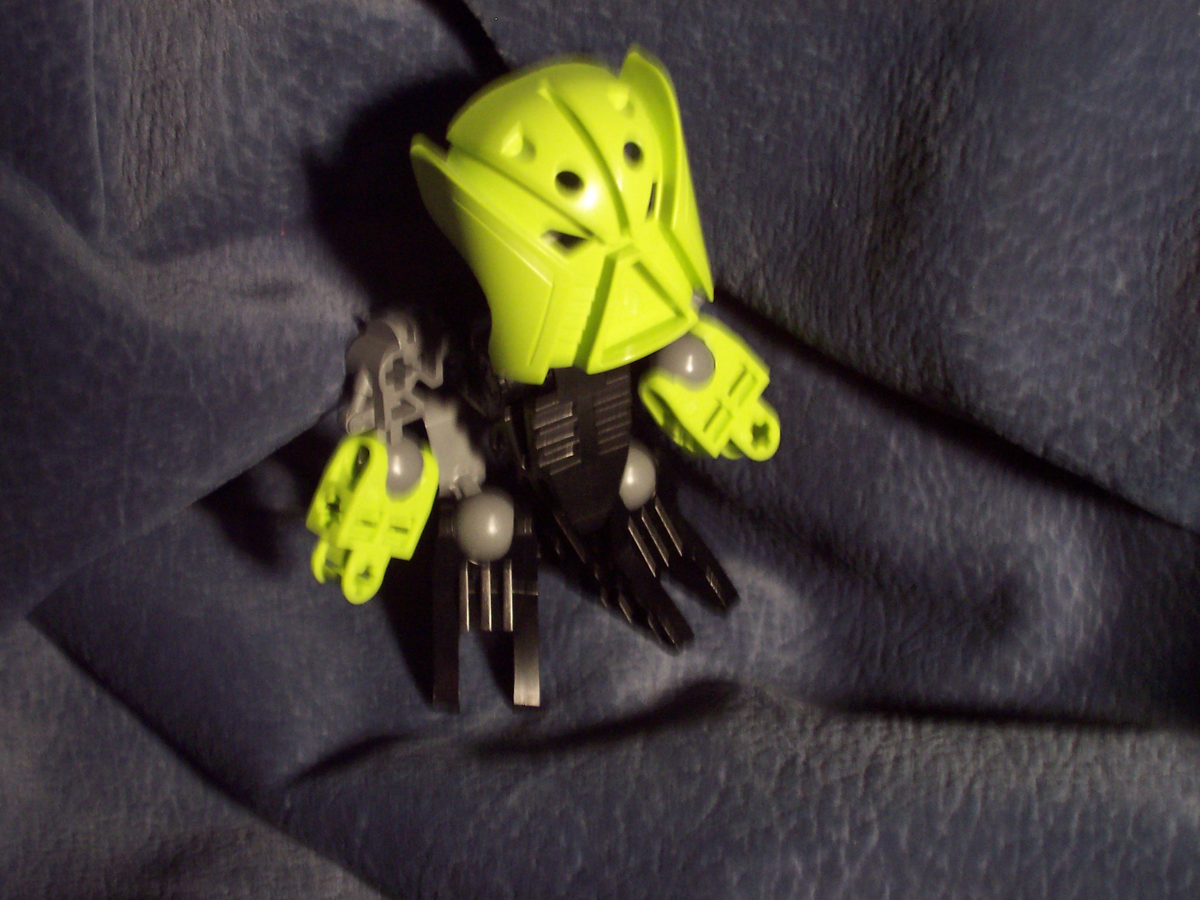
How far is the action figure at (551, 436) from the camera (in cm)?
29.9
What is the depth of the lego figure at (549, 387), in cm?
29.9
